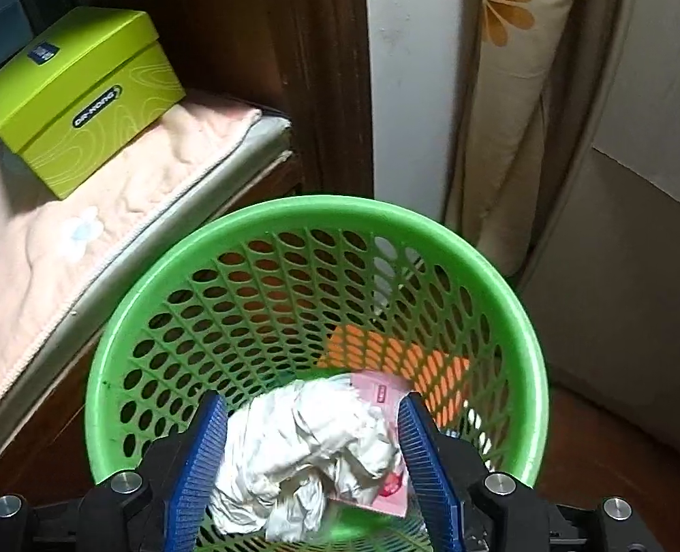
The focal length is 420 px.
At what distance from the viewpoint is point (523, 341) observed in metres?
0.22

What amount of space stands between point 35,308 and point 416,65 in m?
0.45

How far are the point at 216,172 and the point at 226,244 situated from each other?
0.05m

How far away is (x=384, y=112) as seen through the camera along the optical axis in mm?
439

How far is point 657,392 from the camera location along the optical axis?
0.55m

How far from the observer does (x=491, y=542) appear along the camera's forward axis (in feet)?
0.20

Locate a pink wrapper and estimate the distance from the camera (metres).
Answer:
(385, 393), 0.367 metres

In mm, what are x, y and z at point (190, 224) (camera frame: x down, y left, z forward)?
(-36, 103, 276)

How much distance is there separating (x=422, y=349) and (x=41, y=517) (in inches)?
12.50

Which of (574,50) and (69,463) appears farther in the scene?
(574,50)

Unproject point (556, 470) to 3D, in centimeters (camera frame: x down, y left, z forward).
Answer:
(35.4, -41.0, 64.7)

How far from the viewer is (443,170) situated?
0.70 m

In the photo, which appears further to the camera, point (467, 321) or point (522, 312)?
point (467, 321)

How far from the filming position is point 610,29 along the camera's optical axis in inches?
17.23

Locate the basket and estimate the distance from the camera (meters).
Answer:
(144, 291), 0.257 meters

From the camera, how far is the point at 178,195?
0.26 metres

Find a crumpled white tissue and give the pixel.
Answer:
[307, 455]

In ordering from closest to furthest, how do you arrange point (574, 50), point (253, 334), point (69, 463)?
point (69, 463) < point (253, 334) < point (574, 50)

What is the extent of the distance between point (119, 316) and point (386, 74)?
343 millimetres

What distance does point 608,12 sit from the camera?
407 millimetres
